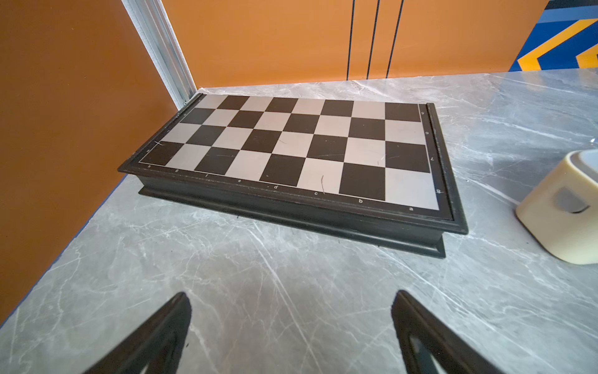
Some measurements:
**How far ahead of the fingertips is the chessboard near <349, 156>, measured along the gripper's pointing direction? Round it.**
About 12 centimeters.

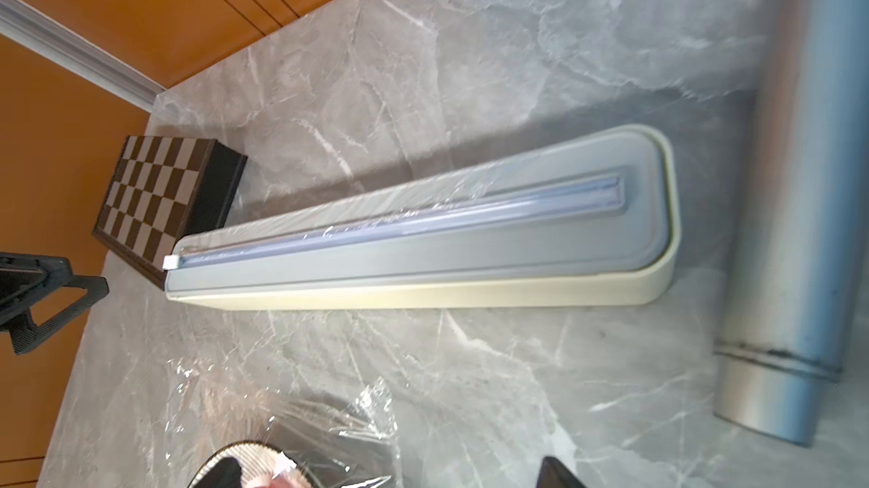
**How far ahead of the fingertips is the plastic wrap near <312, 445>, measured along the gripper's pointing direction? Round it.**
About 12 centimeters.

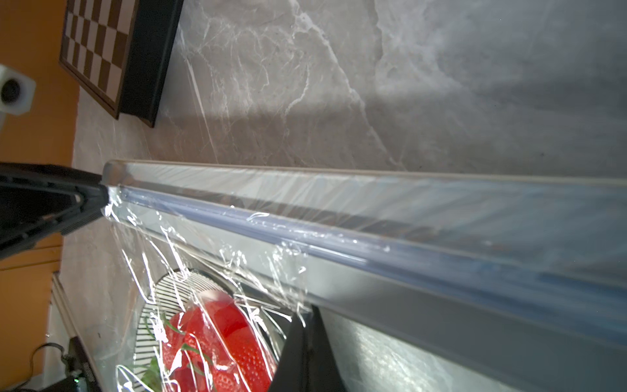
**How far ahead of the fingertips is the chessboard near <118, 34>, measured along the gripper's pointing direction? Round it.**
About 24 centimeters.

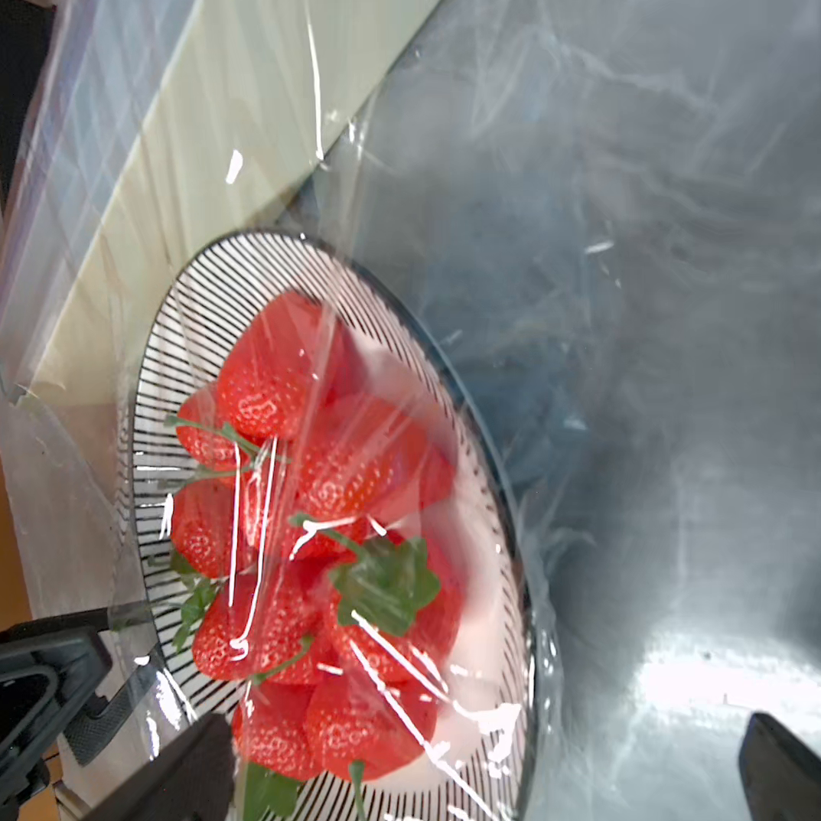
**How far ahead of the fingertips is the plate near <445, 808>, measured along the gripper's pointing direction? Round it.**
About 3 centimeters.

